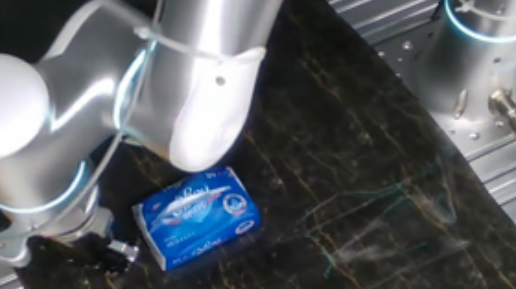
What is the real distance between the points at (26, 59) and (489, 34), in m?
0.629
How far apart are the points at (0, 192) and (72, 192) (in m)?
0.077
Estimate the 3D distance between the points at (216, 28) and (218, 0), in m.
0.022
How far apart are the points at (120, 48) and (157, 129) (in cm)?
7.4
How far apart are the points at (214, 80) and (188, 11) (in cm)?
5.7
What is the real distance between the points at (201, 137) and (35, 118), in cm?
13.2
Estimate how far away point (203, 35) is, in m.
0.670
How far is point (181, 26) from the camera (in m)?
0.675
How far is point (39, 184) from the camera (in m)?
0.736
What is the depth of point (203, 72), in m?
0.683
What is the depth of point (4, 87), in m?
0.644
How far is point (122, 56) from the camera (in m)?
0.706
